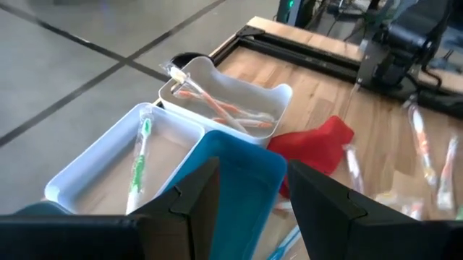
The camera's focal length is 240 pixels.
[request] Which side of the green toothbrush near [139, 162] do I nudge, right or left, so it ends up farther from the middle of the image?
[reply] Right
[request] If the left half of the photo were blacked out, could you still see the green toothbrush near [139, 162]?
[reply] No
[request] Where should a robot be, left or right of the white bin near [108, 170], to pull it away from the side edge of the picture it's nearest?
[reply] Right
